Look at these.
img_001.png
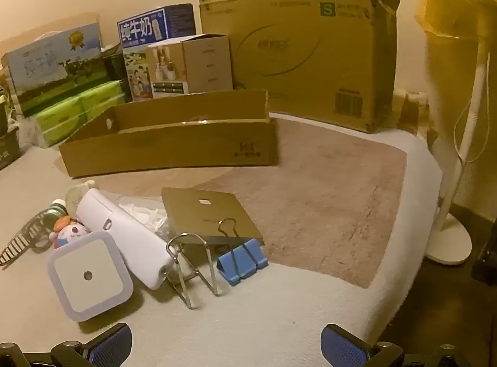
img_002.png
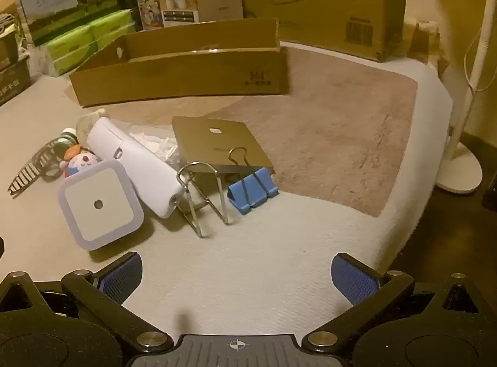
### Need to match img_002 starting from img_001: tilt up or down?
down

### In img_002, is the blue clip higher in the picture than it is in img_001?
yes

